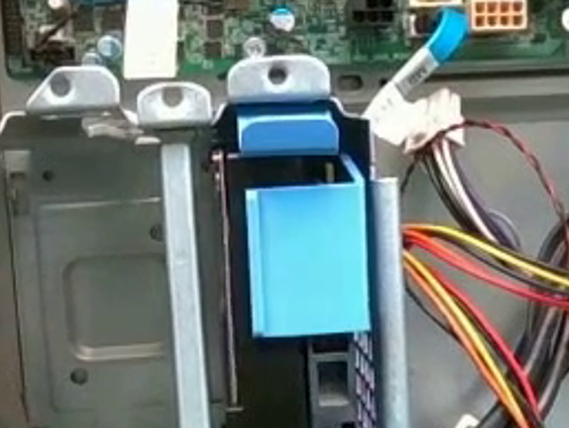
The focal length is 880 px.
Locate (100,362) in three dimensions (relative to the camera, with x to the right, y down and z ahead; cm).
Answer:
(-6.4, 5.2, 30.6)

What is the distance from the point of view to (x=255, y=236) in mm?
151

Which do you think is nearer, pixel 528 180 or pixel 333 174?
pixel 333 174

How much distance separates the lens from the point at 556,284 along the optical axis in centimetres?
23.9

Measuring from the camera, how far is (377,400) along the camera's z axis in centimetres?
16.3

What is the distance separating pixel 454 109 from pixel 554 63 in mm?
40

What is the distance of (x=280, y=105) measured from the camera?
0.150 meters

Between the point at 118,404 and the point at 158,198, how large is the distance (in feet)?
0.242

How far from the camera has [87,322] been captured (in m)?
0.305

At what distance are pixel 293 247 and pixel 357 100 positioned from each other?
15.6 centimetres

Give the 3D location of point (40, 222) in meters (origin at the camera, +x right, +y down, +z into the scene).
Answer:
(-0.083, 0.003, 0.301)

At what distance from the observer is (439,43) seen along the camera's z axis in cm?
24.4

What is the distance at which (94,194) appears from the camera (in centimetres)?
30.1

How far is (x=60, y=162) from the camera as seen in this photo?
299mm

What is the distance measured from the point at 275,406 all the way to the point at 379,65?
0.164 meters

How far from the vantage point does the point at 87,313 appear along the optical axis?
30.5 cm

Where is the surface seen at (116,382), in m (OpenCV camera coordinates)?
(-0.059, 0.059, 0.306)
